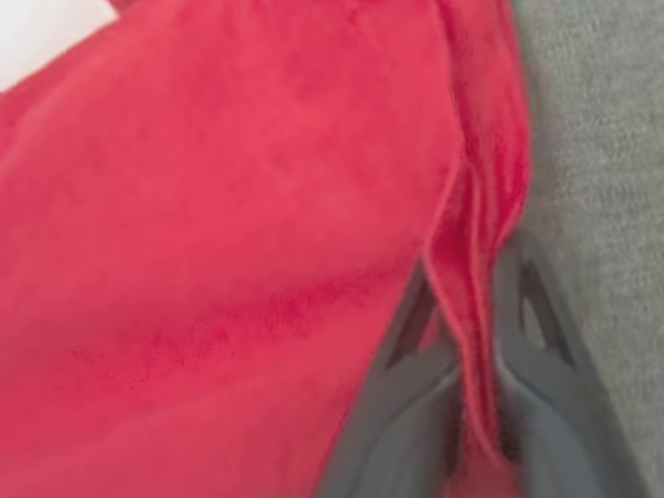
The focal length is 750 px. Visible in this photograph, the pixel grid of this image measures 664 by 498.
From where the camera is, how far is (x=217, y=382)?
0.479 ft

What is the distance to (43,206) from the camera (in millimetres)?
155

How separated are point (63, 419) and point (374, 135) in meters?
0.083

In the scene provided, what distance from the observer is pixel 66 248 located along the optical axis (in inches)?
5.98

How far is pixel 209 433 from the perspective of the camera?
14.3cm

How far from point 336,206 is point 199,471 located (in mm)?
54

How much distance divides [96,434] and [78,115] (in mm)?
61

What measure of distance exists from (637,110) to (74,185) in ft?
0.341

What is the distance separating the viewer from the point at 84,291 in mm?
149

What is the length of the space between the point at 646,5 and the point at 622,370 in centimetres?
6.2

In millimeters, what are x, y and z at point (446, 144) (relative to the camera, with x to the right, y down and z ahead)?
(19, -18, 127)

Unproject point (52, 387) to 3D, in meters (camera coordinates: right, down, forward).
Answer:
(-0.052, 0.026, 0.158)

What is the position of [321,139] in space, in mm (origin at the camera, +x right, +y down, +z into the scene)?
(-2, -19, 136)

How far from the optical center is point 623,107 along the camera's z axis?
0.389 feet

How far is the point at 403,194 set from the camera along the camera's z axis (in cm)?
12.9

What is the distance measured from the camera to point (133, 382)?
0.154 metres

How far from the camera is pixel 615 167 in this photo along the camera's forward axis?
118 millimetres
